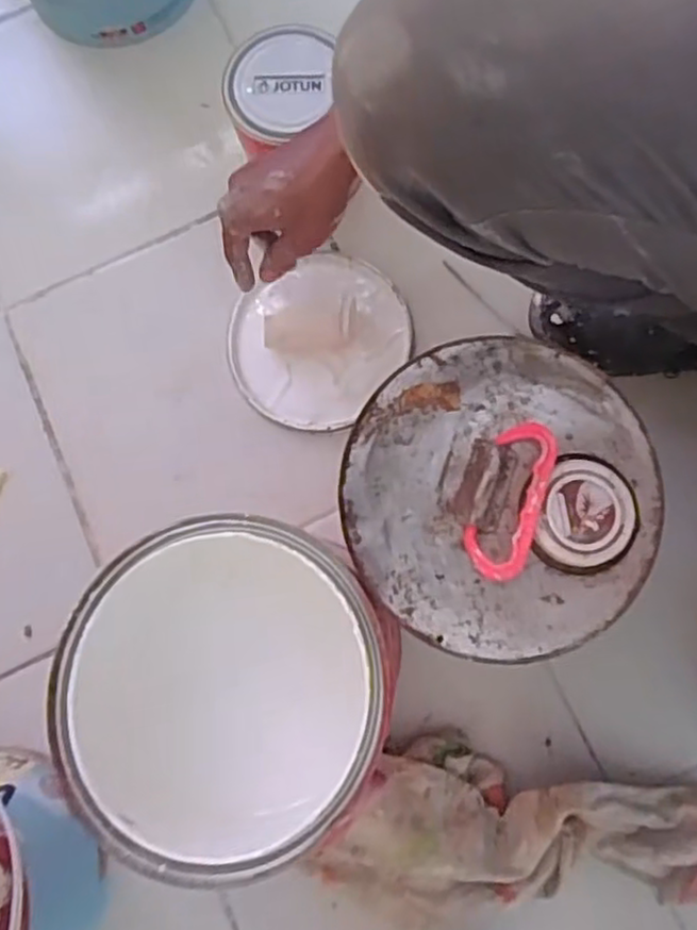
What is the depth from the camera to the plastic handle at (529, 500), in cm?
39.4
